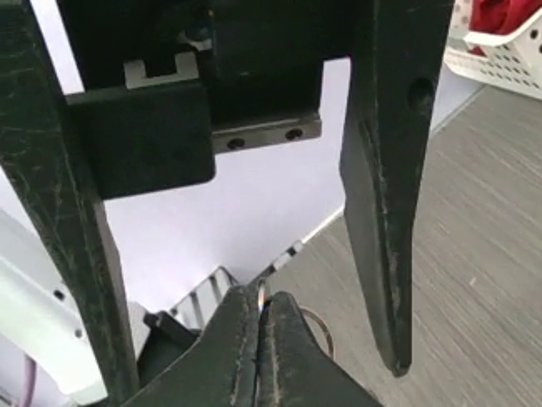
So how far away from us is the point at (399, 389) in this picture? -> Approx. 51.0 centimetres.
Find the depth of the point at (60, 231). -> Approx. 18.1 centimetres.
In this image, which is closer: the point at (25, 139) or the point at (494, 212)? -> The point at (25, 139).
